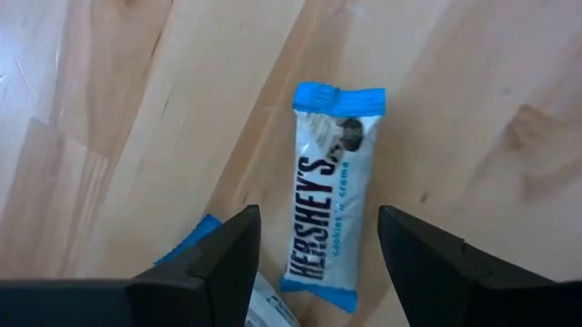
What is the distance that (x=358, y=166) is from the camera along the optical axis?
0.105 metres

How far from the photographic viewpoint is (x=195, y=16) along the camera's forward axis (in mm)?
114

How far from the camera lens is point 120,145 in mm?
129

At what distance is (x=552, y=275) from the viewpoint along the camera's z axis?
127 millimetres

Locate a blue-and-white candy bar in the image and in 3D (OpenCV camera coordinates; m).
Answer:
(329,195), at (0.013, 0.011, 0.108)

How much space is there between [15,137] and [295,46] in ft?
0.434

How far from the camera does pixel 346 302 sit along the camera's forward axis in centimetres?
12.6

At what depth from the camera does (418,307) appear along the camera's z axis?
0.079 m

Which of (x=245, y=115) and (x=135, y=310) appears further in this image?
(x=245, y=115)

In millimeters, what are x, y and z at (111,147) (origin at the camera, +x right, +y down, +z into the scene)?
(-81, -8, 130)

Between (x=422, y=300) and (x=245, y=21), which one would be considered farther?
(x=245, y=21)

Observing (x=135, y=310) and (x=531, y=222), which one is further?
(x=531, y=222)

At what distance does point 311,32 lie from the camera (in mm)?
112

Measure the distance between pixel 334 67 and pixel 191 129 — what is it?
2.52 inches

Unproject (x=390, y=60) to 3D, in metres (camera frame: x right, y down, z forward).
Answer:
(0.037, -0.040, 0.112)

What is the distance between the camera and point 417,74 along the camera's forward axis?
0.112m

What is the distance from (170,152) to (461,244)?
0.371 ft

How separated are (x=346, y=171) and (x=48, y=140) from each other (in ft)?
0.434
